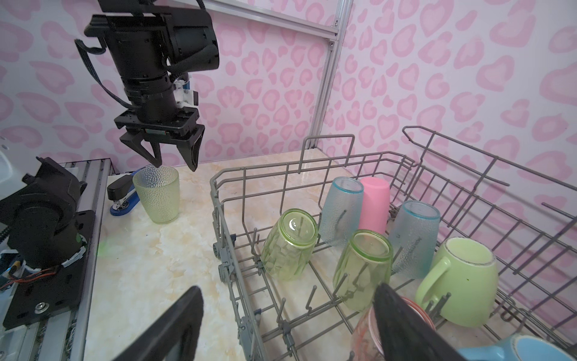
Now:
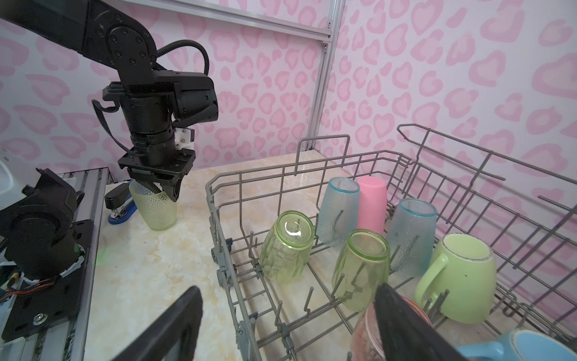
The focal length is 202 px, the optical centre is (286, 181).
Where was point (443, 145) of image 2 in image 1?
[448, 148]
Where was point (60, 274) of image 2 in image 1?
[62, 264]
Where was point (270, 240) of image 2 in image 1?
[274, 237]
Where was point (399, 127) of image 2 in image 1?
[404, 129]
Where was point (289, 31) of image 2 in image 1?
[296, 27]
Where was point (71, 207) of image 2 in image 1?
[73, 196]
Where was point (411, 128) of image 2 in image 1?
[416, 131]
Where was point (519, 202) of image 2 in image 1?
[521, 208]
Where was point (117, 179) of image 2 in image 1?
[119, 170]
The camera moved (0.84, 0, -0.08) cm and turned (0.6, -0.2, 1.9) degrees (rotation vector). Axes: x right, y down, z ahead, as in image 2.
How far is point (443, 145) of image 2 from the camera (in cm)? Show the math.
In image 1: (448, 148)
Lens distortion: small
Without the rotation = (448, 148) rotated by (-0.6, 0.2, -1.9) degrees = (448, 145)
Parallax in x = 448 - 443 = 5 px, too small to triangulate
Depth: about 52.2 cm
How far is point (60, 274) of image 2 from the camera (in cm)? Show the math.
In image 1: (62, 264)
Lens distortion: small, but non-square pixels can throw off triangulation
Depth: about 31.5 cm
